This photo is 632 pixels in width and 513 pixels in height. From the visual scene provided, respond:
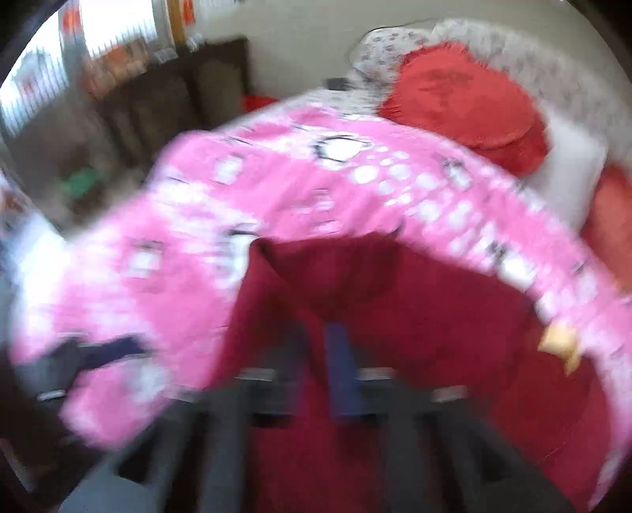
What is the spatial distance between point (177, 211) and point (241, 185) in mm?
81

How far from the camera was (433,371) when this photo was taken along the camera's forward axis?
105 mm

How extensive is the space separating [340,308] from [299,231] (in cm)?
7.0

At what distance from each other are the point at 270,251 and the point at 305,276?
0.02 m

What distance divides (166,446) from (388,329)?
4.30 inches

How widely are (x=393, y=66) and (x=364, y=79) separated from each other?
0.11 m

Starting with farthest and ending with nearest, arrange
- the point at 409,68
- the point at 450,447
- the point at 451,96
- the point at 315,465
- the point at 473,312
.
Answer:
the point at 409,68 → the point at 451,96 → the point at 473,312 → the point at 315,465 → the point at 450,447

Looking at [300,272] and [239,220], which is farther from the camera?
[239,220]

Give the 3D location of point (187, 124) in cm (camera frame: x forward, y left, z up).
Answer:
(169.3, 116.3, 126.5)

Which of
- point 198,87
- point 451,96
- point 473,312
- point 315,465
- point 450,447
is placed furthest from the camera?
point 198,87

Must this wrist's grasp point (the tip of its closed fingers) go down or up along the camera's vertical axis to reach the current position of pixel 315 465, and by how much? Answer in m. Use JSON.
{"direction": "down", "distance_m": 0.054}

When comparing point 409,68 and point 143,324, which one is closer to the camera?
point 143,324

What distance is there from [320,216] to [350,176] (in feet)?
0.15

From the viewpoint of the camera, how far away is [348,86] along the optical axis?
62.1 cm

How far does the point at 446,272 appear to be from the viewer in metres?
0.12

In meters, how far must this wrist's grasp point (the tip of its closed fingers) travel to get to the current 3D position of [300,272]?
0.03

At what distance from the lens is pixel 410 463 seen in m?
0.04

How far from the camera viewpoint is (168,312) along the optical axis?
171mm

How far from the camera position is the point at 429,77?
38.2cm

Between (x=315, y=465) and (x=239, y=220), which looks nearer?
(x=315, y=465)

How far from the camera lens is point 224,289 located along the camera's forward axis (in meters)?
0.18

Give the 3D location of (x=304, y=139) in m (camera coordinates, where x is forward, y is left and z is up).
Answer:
(0.225, 0.013, 0.128)

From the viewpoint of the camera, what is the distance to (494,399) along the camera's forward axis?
9.3cm

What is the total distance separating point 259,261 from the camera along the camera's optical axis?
4.62 inches

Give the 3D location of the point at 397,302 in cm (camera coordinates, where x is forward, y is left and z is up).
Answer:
(12.1, -4.2, -2.0)

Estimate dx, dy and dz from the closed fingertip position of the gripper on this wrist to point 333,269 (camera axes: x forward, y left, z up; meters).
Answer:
(0.000, -0.008, 0.034)

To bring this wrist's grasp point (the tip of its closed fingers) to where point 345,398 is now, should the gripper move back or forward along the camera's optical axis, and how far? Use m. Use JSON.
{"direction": "back", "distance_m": 0.064}
